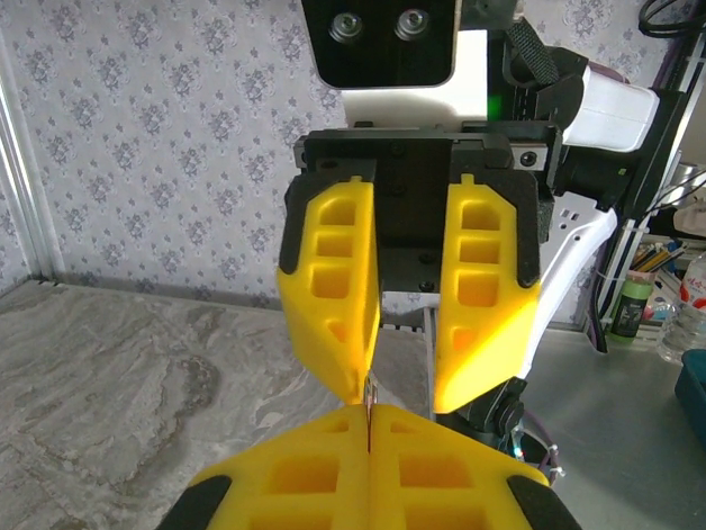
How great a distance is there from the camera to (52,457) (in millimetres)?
488

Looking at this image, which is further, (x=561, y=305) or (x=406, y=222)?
(x=561, y=305)

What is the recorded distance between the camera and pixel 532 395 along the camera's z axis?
62.4 centimetres

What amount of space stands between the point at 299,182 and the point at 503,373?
8.3cm

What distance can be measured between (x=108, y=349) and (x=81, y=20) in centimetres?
49.3

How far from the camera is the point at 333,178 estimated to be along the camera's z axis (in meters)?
0.142

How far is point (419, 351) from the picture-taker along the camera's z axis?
0.700 meters

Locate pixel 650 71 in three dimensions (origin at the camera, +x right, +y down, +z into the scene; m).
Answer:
(0.413, -0.269, 0.599)

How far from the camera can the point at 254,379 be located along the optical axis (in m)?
0.616

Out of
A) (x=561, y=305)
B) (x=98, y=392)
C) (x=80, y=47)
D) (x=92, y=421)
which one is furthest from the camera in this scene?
(x=561, y=305)

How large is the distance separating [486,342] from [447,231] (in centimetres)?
3.3

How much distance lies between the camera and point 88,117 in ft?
2.393

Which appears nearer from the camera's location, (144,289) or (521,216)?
(521,216)

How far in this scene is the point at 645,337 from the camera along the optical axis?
0.766 m

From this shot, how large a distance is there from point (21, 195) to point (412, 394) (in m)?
0.750

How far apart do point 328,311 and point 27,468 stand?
53.7cm

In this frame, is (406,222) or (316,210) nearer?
(316,210)

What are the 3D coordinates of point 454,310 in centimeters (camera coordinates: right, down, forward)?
(2.6, 1.1, 11.1)

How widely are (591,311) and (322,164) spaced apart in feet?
2.422

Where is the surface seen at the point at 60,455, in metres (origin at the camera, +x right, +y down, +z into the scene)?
(-0.326, 0.212, 0.492)

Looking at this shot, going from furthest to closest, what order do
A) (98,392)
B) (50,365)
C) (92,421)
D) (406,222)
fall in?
(50,365) → (98,392) → (92,421) → (406,222)

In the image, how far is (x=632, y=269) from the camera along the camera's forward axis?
73.5 cm

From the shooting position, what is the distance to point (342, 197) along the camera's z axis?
0.443 ft
